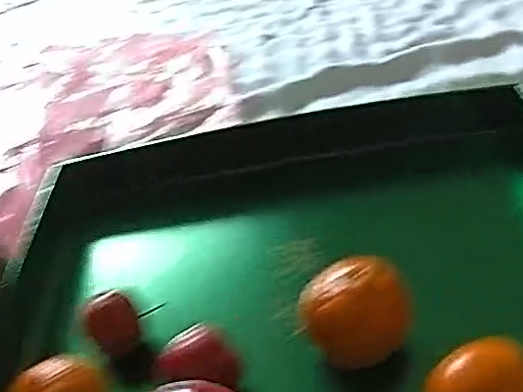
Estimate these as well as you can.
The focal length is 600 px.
**How far should the jaws open to grab the orange at (x=353, y=309)? Give it in mm. A rough figure will do. Answer in a sentence.**
Width-wise, the orange at (x=353, y=309) comes in at 45 mm.

**how far between the orange at (x=353, y=309) and the green tray at (x=216, y=225)
Give it in mm. A rough figure will do. Answer in a sentence.**
A string stretched from the orange at (x=353, y=309) to the green tray at (x=216, y=225) would measure 129 mm.

